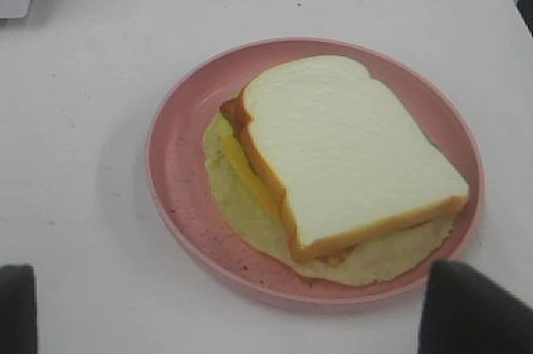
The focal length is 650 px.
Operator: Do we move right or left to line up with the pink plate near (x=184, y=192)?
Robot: left
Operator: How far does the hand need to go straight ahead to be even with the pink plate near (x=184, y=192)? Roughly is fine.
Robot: 11 inches
